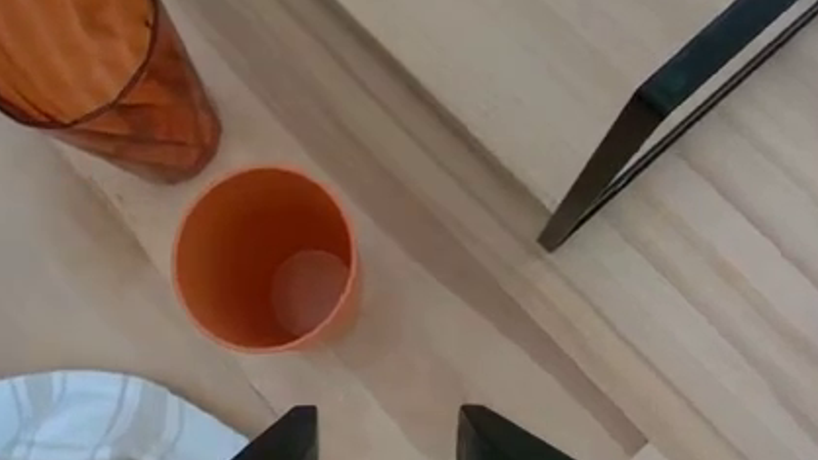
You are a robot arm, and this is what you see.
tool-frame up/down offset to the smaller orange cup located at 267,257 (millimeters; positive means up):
-32
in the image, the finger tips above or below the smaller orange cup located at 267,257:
below
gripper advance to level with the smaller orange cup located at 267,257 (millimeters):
239
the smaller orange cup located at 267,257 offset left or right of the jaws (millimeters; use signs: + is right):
-49
